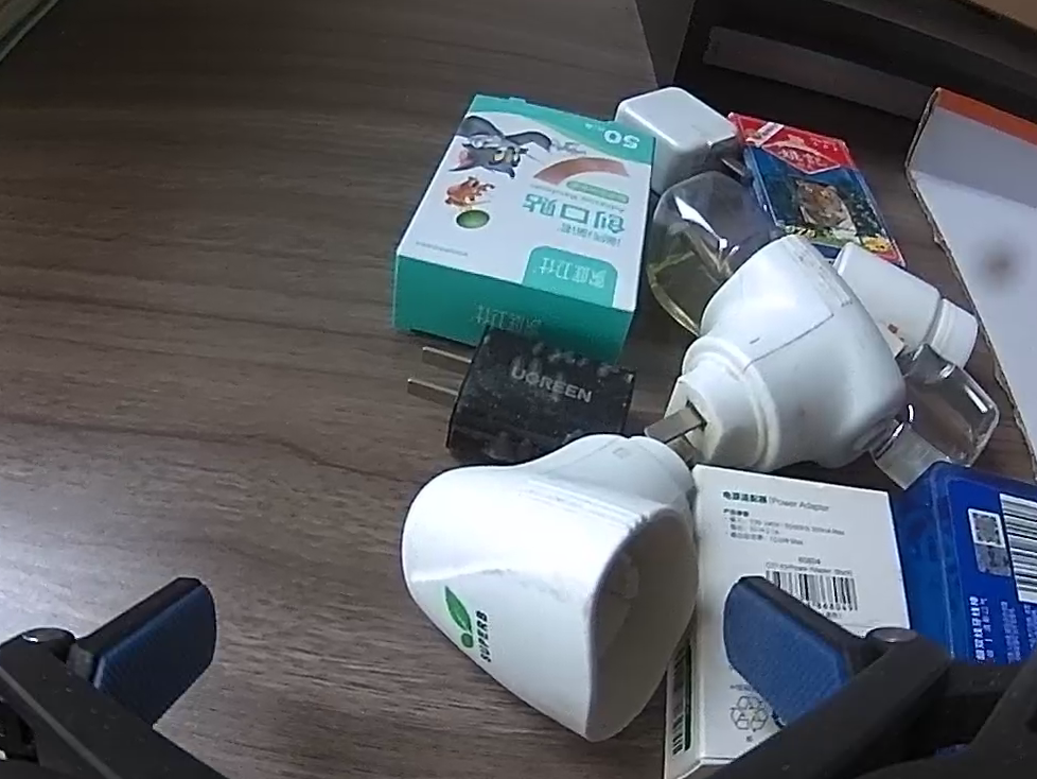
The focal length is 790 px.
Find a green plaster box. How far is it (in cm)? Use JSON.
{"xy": [530, 211], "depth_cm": 23.9}
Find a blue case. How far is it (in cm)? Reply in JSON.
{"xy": [997, 572], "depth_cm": 17.3}
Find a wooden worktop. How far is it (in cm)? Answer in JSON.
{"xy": [53, 317], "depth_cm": 23.4}
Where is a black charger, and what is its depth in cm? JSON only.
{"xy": [541, 402], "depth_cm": 20.6}
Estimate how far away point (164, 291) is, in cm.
24.5
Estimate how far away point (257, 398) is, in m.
0.223
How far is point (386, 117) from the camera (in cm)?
32.0
